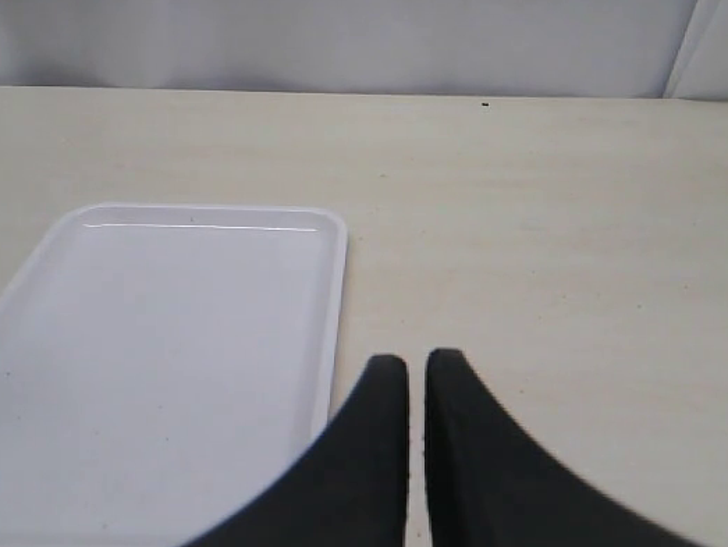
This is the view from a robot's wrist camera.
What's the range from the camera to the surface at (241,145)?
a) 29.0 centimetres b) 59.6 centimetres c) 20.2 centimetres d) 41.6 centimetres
b) 59.6 centimetres
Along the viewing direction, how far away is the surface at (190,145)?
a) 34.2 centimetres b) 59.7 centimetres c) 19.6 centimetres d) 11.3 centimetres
b) 59.7 centimetres
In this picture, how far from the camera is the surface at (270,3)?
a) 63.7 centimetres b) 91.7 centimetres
a) 63.7 centimetres
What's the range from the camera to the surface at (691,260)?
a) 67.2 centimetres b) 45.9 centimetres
b) 45.9 centimetres
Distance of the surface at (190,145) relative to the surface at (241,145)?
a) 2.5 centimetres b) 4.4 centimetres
b) 4.4 centimetres
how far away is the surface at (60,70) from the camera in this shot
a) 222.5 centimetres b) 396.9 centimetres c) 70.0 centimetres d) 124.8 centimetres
c) 70.0 centimetres
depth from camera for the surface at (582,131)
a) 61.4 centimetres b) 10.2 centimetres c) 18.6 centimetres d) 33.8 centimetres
a) 61.4 centimetres
